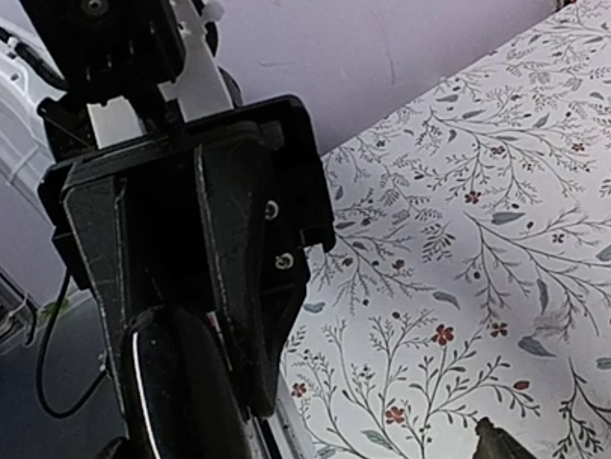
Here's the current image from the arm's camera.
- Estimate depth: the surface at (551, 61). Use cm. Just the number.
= 61.1
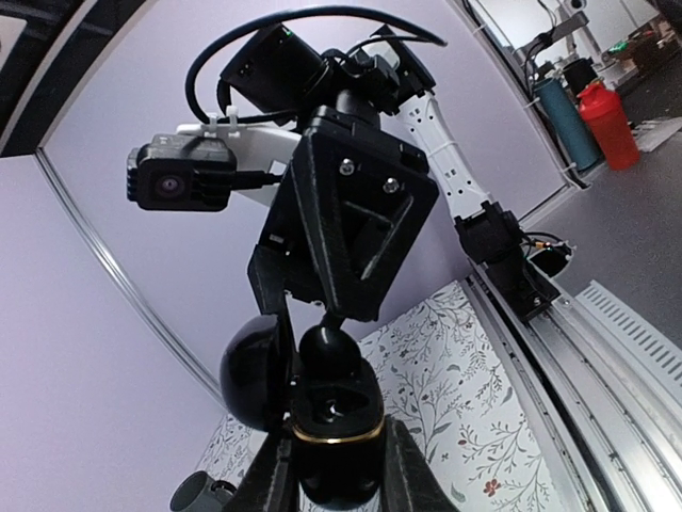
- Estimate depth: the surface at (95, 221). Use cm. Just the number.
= 83.1
